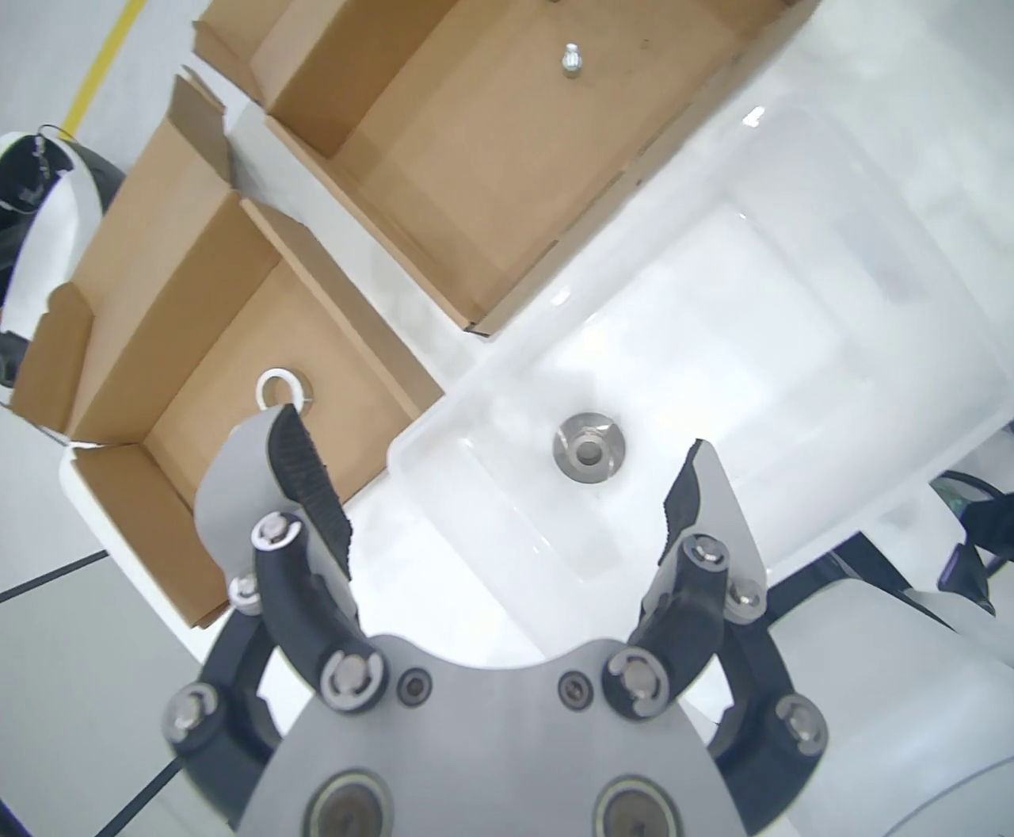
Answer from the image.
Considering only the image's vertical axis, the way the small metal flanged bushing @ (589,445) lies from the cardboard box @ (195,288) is down.
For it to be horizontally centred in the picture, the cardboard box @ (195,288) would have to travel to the right.
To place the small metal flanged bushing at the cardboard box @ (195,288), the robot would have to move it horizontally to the left in the image.
